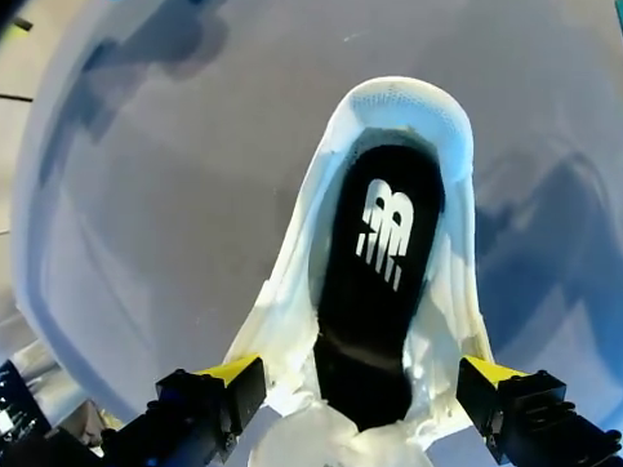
Question: State how much farther from the camera the spot at pixel (167, 179) is than the spot at pixel (526, 234).
a) 4.8 centimetres
b) 8.3 centimetres
c) 25.1 centimetres
d) 14.5 centimetres
Answer: a) 4.8 centimetres

Question: What's the length of the vector from the spot at pixel (254, 195) to the spot at pixel (566, 103)?
a) 50.4 centimetres
b) 16.3 centimetres
c) 88.5 centimetres
d) 28.7 centimetres
Answer: d) 28.7 centimetres

Question: I'm wondering how far the spot at pixel (167, 231) is from the spot at pixel (292, 127).
a) 8.0 centimetres
b) 13.6 centimetres
Answer: b) 13.6 centimetres

Question: dist the spot at pixel (523, 84) to the spot at pixel (167, 179)?
a) 99.2 centimetres
b) 17.6 centimetres
c) 31.3 centimetres
d) 55.7 centimetres
Answer: c) 31.3 centimetres

